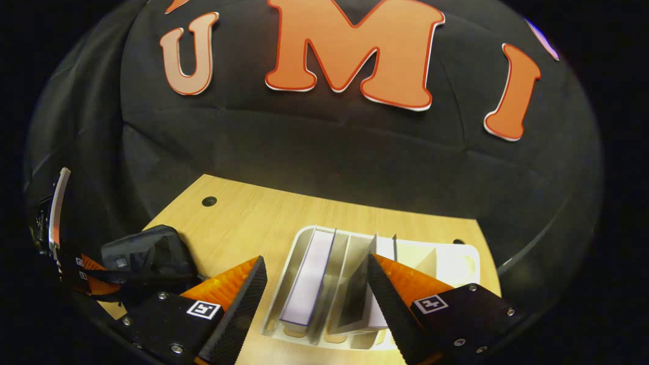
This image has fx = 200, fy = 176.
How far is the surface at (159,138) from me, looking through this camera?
About 606 millimetres from the camera.
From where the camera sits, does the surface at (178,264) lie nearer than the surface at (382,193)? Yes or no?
Yes.
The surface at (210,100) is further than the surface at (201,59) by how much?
by 100 millimetres
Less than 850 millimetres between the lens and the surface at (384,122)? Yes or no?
Yes.
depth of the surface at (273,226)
Maybe 537 millimetres.
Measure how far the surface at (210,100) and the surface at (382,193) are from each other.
My estimate is 598 millimetres.
